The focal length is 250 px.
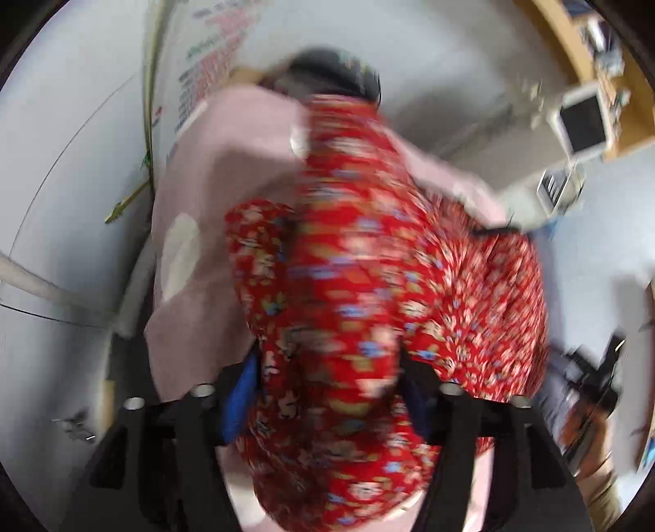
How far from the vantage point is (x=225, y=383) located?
0.08m

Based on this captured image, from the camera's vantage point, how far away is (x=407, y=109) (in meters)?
1.01

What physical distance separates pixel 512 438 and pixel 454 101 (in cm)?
135.8

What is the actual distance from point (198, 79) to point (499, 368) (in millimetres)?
884

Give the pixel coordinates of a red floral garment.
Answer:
(369, 246)

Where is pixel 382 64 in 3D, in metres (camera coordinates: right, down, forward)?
(0.241, -0.938, 0.808)

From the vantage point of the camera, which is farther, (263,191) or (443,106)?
(443,106)

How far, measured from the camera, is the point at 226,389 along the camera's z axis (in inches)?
2.96

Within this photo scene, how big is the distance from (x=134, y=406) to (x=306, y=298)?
79 millimetres

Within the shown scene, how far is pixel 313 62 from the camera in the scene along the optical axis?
656 mm

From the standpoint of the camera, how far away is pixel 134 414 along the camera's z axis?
5.2cm

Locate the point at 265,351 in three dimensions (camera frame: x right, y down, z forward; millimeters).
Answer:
(-28, 34, 107)

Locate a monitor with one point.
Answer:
(581, 123)

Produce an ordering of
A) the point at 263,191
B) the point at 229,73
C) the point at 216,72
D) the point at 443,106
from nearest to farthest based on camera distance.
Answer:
1. the point at 263,191
2. the point at 216,72
3. the point at 229,73
4. the point at 443,106

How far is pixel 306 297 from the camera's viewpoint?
0.10m

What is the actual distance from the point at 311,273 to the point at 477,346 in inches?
6.92

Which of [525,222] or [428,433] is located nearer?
[428,433]

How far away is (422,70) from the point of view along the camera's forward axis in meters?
0.79

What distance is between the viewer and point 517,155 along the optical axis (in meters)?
0.61
